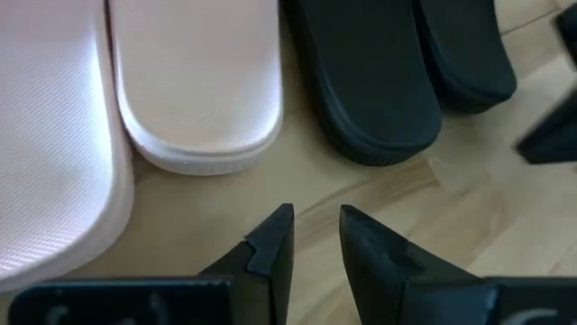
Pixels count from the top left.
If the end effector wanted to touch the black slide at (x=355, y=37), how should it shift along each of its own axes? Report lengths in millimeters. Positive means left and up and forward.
[-31, +69, +109]
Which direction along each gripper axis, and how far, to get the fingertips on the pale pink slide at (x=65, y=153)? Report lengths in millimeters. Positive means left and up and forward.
[+102, +19, +15]
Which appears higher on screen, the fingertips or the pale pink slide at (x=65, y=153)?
the pale pink slide at (x=65, y=153)
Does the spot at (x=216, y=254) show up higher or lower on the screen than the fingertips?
lower
